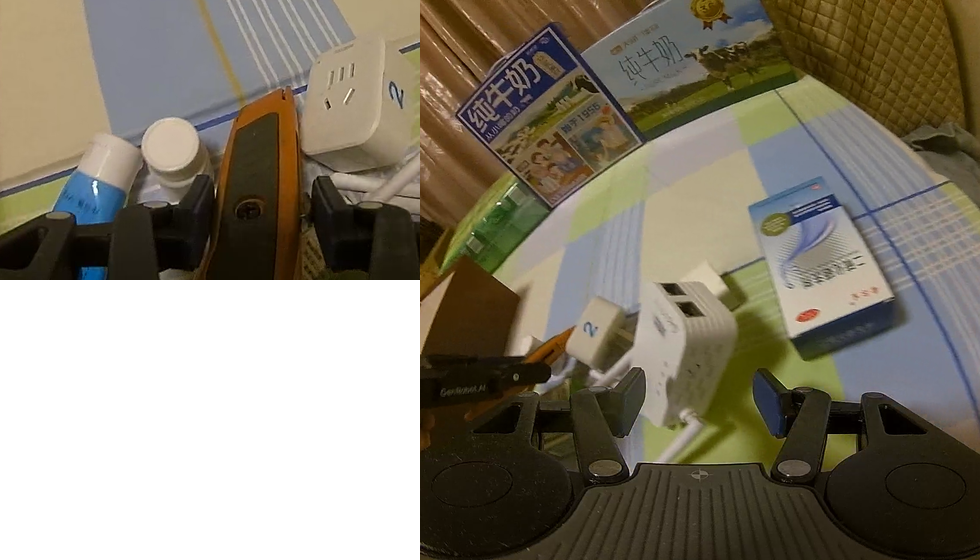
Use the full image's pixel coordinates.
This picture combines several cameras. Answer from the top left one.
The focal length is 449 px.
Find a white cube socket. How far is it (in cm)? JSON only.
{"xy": [358, 108], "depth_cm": 19.1}
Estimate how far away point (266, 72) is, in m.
0.25
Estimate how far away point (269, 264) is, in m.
0.12
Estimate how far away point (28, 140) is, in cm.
21.9
